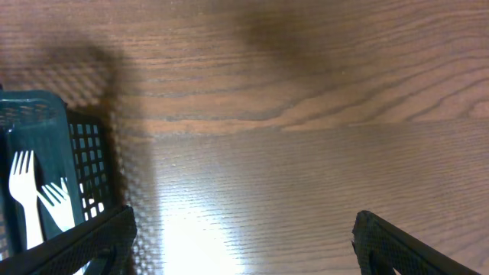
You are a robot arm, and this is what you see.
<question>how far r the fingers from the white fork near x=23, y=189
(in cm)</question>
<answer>I'd put it at 27.4 cm.</answer>
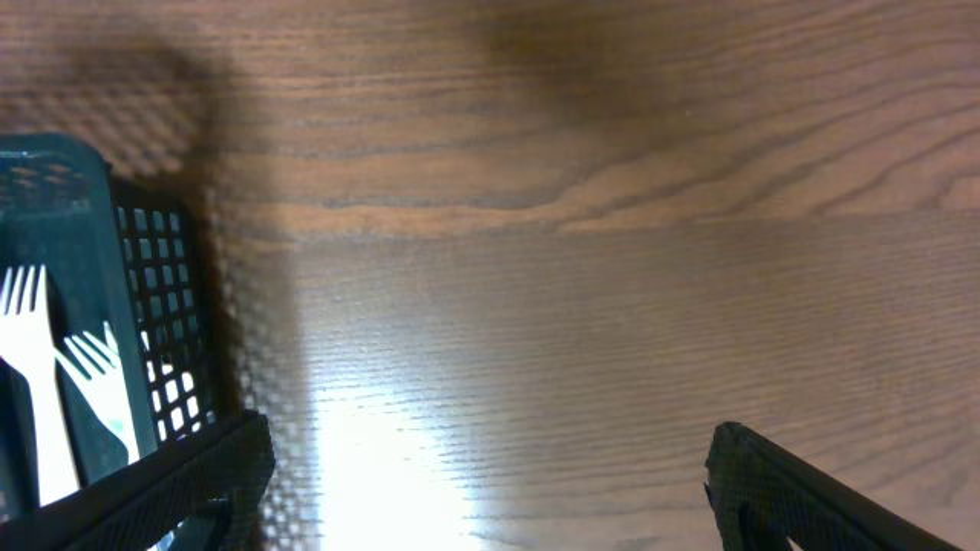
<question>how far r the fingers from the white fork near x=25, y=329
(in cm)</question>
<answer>I'd put it at 27.2 cm.</answer>
